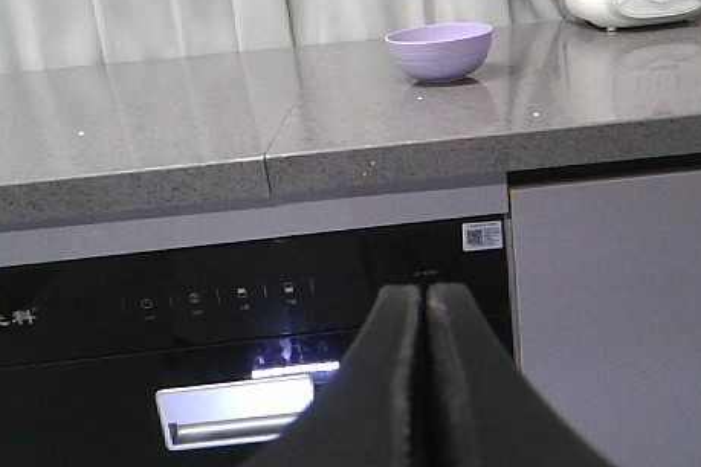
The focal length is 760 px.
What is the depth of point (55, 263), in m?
0.76
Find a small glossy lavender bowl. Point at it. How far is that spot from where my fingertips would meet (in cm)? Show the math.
Where the fingertips would meet: at (427, 341), depth ≈ 12.0 cm
Small glossy lavender bowl: at (445, 52), depth ≈ 89.3 cm
Forward = object depth - fingertip depth = 89.3 - 12.0 = 77.3 cm
Right of the fingertips ≈ 2.1 cm
Down from the fingertips ≈ -14.5 cm
Straight-line distance = √(forward² + right² + down²) = √(77.3² + 2.1² + (-14.5)²) = 78.7 cm
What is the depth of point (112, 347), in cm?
79.1
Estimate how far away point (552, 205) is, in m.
0.76
